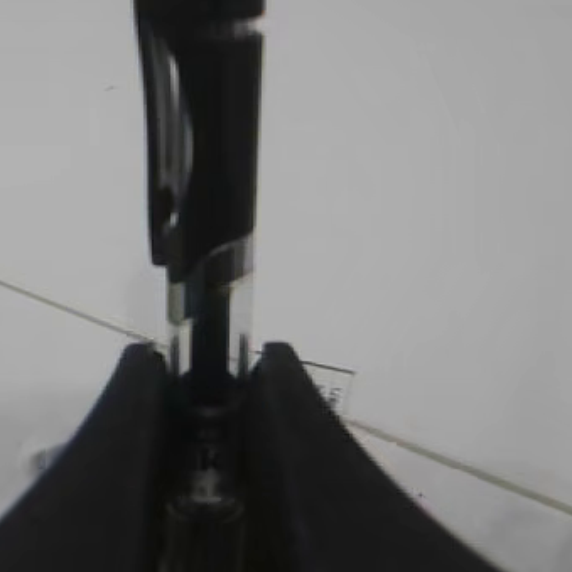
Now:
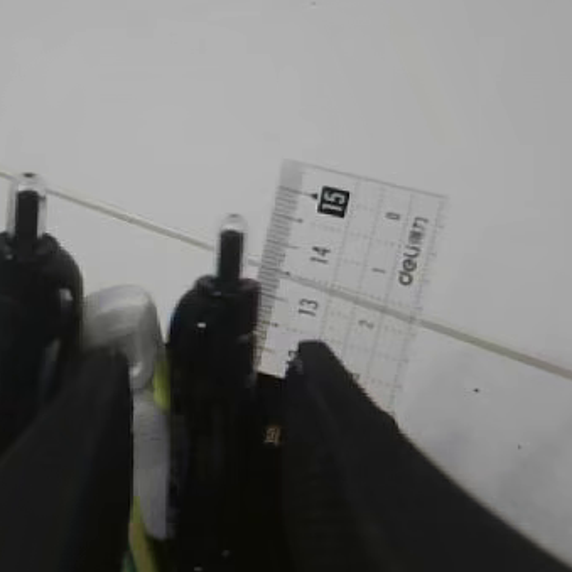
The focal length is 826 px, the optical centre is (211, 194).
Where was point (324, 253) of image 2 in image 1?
hidden
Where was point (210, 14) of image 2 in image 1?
hidden
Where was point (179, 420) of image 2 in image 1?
moved
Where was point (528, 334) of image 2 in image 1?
[464, 443]
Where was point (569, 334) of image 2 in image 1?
[499, 443]
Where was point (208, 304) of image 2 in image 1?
moved
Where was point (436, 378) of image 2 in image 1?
hidden
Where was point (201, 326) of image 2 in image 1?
moved
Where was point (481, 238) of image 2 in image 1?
[428, 352]
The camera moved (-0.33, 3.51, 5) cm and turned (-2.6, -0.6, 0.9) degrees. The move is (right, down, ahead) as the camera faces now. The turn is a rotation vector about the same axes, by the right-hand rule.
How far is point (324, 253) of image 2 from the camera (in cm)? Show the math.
Match in image 1: hidden, so can't triangulate
Estimated depth ≈ 14.8 cm
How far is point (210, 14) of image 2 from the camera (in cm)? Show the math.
Match in image 1: hidden, so can't triangulate
Estimated depth ≈ 44.0 cm
